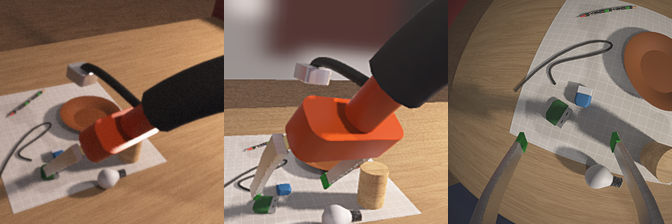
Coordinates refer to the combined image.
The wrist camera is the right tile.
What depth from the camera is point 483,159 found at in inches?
9.89

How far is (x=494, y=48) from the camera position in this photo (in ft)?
0.887

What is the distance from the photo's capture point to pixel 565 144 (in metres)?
0.197

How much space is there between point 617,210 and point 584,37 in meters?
0.328

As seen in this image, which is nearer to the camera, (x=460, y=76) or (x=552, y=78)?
(x=552, y=78)

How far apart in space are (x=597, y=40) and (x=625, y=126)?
156 millimetres

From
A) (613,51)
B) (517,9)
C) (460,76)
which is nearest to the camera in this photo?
(613,51)

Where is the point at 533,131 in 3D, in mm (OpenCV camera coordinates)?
(-46, 32, 215)

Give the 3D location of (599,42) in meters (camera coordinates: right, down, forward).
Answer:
(0.067, -0.127, 0.195)

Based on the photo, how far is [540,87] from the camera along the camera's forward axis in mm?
218

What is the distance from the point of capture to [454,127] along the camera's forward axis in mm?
303

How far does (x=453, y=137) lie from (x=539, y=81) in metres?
0.355

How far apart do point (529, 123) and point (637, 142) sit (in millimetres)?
184

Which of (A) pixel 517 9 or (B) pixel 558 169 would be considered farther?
(A) pixel 517 9

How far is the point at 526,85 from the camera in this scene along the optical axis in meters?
0.227

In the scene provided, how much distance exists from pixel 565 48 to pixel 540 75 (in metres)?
0.067

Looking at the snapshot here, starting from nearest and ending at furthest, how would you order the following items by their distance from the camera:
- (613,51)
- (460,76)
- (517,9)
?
(613,51), (517,9), (460,76)

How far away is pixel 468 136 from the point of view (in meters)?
0.273

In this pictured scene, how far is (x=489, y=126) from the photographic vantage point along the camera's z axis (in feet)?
0.817

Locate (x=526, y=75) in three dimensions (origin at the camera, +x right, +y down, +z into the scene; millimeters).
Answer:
(-66, -69, 230)

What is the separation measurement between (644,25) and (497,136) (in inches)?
15.06

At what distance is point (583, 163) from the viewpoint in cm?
18.6
